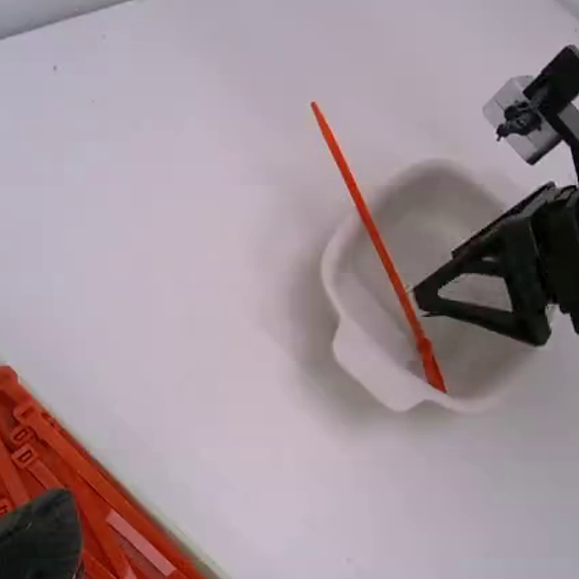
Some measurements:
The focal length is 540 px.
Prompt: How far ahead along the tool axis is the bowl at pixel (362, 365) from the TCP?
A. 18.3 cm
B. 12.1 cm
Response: A

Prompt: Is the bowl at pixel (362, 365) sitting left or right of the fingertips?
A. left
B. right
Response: B

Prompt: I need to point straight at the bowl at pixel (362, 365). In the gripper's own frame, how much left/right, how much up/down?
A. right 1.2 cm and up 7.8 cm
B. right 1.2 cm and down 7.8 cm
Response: B

